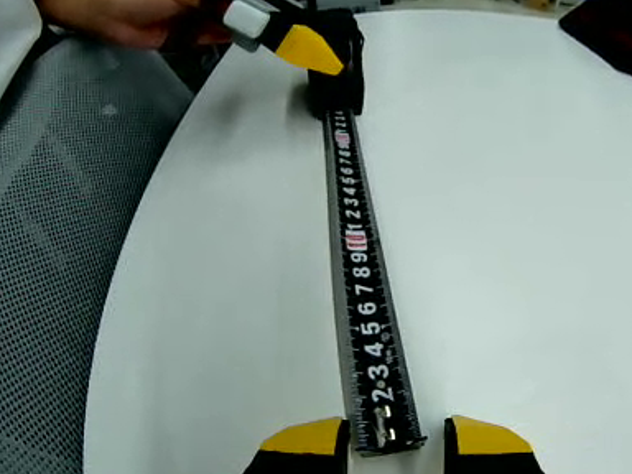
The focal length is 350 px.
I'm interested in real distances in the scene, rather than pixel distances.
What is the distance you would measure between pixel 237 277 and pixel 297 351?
57 millimetres

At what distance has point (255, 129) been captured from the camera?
297mm

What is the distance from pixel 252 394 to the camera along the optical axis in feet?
0.483

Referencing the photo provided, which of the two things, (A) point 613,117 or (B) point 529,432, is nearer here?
(B) point 529,432

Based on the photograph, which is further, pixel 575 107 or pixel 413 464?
pixel 575 107

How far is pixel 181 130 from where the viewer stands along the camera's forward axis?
33.7 cm

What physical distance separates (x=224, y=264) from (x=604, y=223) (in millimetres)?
234

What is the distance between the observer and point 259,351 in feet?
0.527

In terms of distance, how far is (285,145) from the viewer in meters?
0.267

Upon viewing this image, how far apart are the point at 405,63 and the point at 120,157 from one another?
0.308 metres

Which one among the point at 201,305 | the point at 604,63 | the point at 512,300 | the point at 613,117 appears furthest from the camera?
the point at 604,63

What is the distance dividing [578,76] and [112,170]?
0.500 meters

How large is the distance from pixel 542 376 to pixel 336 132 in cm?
20.8

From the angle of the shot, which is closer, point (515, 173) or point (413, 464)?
point (413, 464)

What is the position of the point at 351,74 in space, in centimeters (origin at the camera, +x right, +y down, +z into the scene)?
(2.3, -13.0, 25.9)

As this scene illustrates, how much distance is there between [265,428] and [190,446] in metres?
0.041

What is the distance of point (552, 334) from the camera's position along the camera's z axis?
0.131 metres

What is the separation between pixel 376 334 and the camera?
14.2 cm

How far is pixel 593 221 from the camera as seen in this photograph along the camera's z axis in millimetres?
164

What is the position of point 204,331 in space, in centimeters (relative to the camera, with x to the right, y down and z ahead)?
(-6.0, 4.8, 17.3)

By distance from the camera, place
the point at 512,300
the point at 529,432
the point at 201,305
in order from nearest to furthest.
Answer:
the point at 529,432 < the point at 512,300 < the point at 201,305

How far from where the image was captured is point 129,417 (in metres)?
0.149

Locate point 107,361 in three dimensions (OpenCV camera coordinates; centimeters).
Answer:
(-12.9, 7.0, 17.2)
